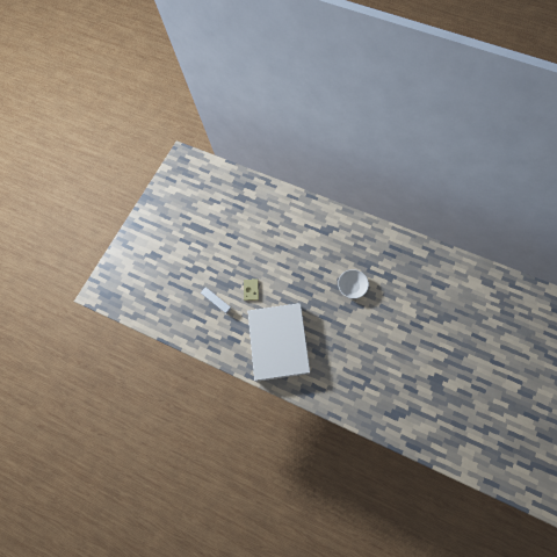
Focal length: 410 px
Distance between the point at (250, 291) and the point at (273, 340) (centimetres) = 16.7
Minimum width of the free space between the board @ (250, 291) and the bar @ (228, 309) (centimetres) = 4.1
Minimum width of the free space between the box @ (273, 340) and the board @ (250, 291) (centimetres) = 3.6
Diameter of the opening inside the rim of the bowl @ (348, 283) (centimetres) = 8.1
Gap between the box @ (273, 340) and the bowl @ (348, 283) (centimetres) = 11.6
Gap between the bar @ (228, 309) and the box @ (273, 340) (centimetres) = 5.3
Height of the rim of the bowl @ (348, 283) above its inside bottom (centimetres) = 2.2
